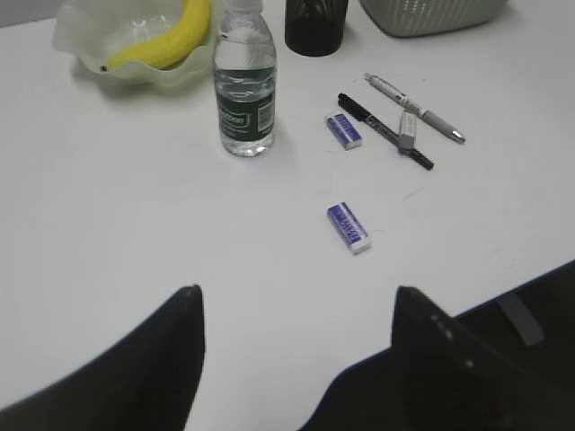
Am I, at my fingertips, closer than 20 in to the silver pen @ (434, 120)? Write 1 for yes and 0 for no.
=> 1
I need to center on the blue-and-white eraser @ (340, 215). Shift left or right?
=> Right
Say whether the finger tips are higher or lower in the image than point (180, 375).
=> Higher
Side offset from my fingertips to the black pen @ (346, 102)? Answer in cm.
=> Right: 6.3 cm
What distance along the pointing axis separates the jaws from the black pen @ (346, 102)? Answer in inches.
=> 16.3 in
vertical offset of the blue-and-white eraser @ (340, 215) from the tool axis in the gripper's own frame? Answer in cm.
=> Down: 8.9 cm
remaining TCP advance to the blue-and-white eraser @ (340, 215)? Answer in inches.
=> 11.0 in
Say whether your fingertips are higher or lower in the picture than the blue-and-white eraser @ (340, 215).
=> Lower
